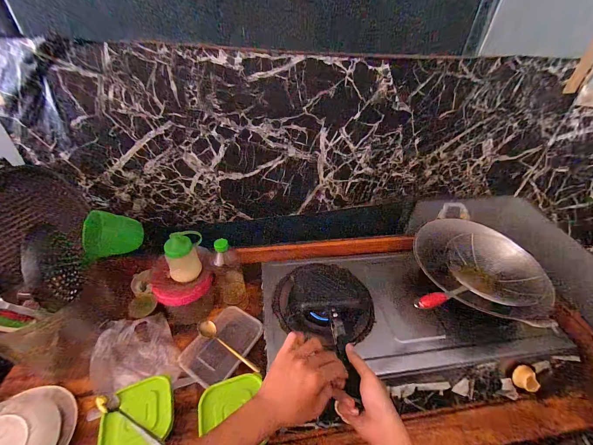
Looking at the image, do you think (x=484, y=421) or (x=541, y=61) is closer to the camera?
(x=484, y=421)

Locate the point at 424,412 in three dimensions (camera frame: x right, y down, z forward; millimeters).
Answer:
(269, 402, 555)

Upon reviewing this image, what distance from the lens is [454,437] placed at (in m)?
0.556

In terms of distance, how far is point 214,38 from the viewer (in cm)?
50.9

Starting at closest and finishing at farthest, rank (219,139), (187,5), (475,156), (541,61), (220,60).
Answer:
(187,5)
(220,60)
(219,139)
(541,61)
(475,156)

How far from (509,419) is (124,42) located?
1.104 metres

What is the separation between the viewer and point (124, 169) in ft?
2.066

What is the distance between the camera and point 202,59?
528 mm

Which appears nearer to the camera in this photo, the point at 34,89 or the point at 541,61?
the point at 34,89

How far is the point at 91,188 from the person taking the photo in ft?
2.106

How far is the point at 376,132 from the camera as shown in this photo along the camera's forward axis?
2.369 ft

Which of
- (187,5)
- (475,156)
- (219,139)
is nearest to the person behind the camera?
(187,5)

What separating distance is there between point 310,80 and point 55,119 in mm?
535

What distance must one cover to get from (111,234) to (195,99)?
13.95 inches

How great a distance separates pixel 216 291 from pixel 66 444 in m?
0.384

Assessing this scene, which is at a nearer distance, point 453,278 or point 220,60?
point 220,60

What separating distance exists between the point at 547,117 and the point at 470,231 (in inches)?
18.12

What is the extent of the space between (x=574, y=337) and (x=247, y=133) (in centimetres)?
92.6

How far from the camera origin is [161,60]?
511 millimetres

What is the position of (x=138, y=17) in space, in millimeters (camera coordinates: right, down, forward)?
(-284, -366, 470)

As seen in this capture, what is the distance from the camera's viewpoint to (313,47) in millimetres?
556

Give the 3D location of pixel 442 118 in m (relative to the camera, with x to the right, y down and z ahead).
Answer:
(0.415, -0.295, 0.745)

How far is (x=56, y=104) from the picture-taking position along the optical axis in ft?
1.694
